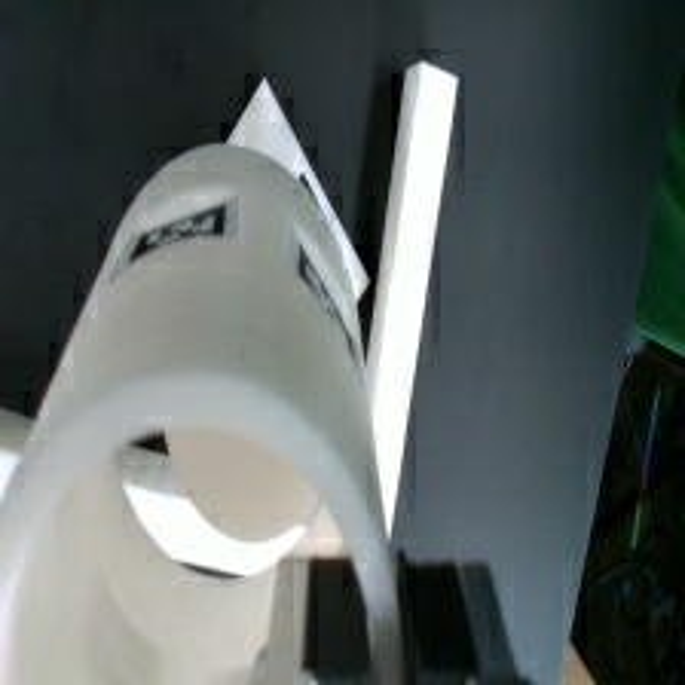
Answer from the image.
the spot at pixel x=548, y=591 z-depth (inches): 12.9
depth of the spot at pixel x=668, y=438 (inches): 40.1
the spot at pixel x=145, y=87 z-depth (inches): 9.9
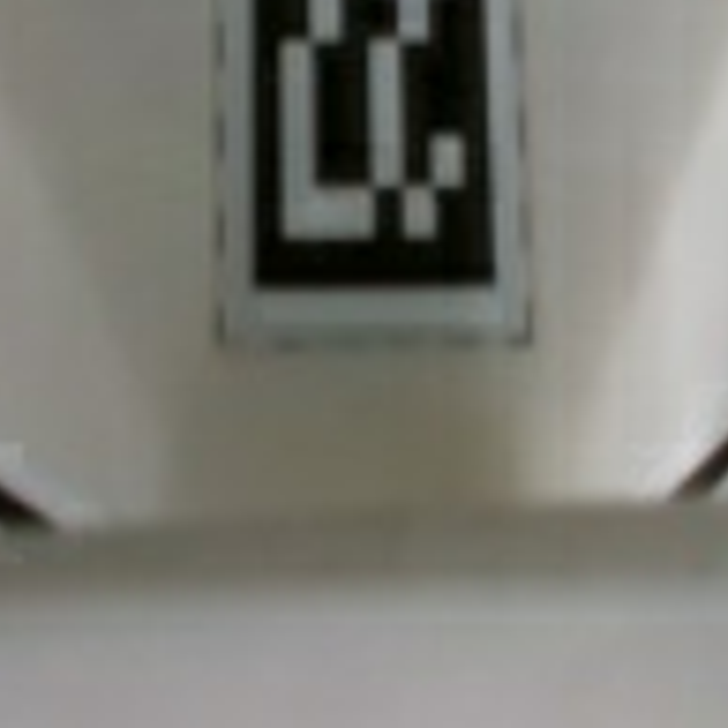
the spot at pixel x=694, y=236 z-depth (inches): 3.7
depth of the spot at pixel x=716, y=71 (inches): 3.7
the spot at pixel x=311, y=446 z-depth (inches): 3.5
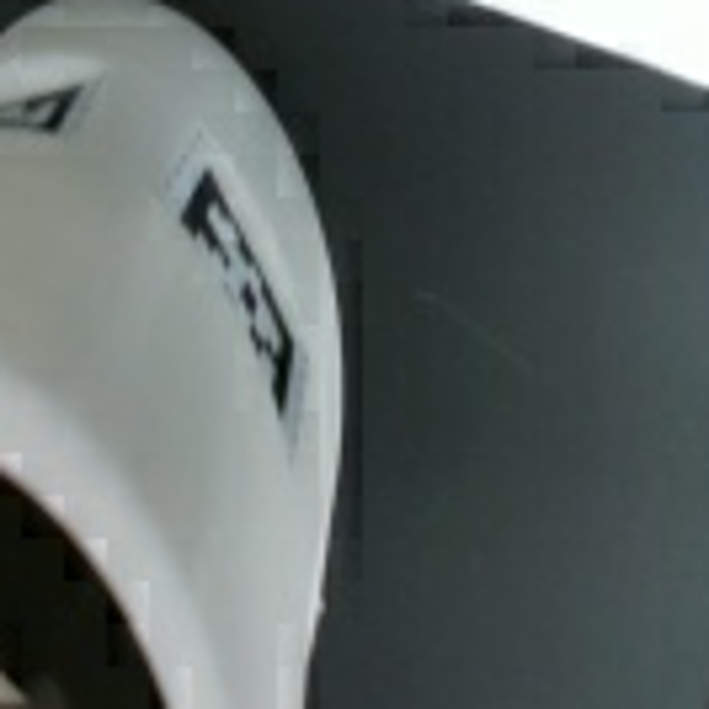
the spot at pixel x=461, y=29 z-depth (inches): 6.5
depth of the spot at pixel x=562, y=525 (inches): 7.0
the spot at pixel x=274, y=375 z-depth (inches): 4.4
